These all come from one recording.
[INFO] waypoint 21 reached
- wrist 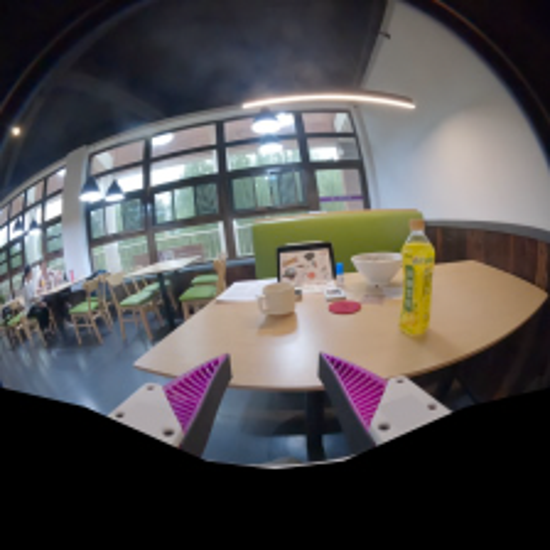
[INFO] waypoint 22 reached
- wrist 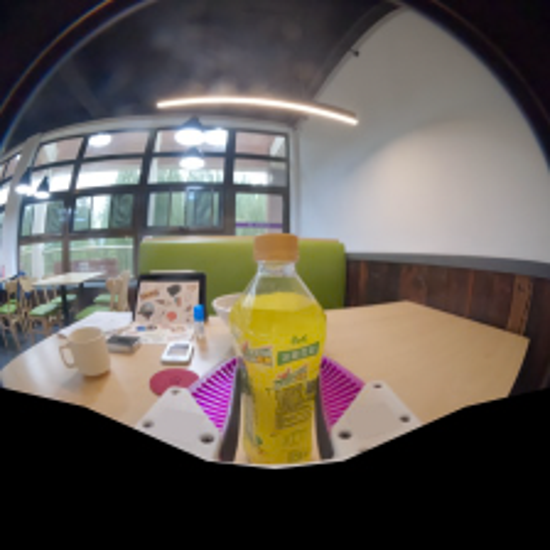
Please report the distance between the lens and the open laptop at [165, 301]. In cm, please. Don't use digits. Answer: Sixty centimetres
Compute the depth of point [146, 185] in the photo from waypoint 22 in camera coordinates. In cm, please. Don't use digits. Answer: Two hundred thirty-five centimetres
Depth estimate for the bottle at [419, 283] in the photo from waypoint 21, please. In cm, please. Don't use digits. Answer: Thirty-three centimetres
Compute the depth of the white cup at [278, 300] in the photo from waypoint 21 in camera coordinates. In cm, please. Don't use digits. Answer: Fifty-five centimetres
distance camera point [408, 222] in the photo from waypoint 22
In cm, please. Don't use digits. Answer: One hundred ten centimetres
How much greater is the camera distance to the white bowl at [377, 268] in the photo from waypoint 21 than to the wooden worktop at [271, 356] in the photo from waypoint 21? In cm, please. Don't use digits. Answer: Twenty-six centimetres
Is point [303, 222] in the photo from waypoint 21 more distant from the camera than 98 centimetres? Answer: Yes
